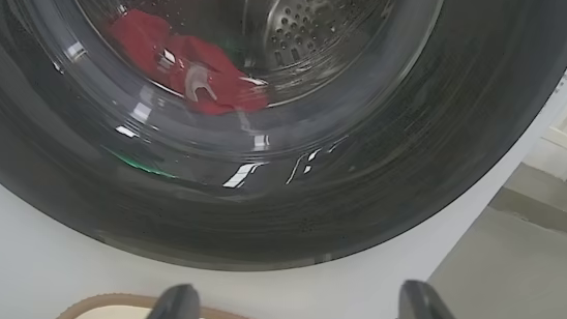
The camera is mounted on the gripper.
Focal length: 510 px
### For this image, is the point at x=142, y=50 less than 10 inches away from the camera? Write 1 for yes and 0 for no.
0

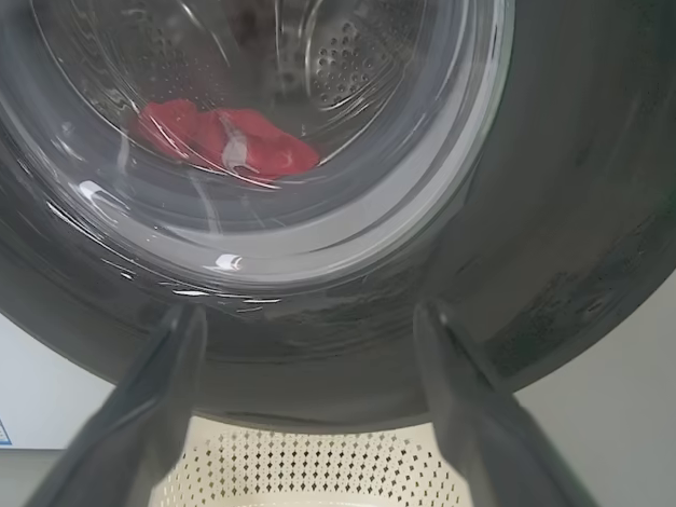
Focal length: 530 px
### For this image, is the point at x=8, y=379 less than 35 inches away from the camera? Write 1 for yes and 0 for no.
1

